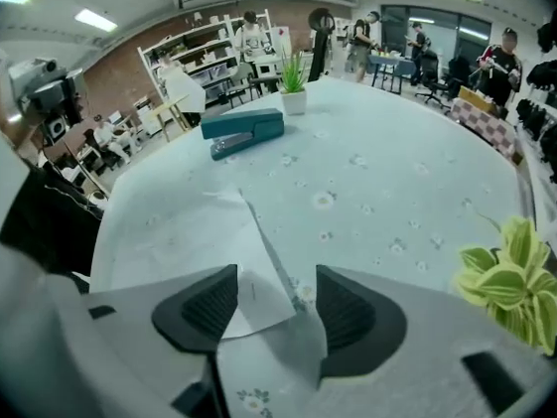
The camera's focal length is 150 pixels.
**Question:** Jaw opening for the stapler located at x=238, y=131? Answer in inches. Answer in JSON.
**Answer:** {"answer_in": 2}

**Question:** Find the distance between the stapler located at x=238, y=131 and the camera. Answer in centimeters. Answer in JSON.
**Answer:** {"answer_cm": 22}

